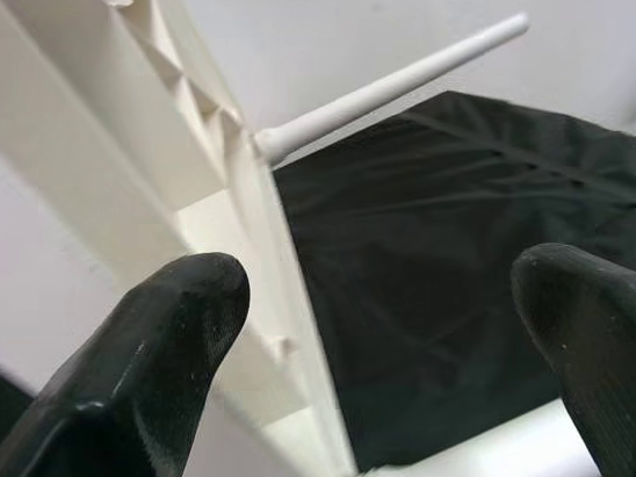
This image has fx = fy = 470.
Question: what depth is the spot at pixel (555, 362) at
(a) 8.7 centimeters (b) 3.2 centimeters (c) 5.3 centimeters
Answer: a

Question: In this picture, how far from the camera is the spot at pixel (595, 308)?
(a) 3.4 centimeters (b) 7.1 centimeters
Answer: b

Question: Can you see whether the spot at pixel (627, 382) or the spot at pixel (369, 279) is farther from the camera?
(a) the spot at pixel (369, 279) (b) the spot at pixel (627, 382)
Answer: a

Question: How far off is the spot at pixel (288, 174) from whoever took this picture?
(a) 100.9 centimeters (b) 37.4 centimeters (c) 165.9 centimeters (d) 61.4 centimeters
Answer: d

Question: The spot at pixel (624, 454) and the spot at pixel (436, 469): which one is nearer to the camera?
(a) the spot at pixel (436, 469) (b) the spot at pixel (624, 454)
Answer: b

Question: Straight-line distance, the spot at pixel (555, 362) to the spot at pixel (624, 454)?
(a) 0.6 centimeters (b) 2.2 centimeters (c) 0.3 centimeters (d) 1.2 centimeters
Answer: b

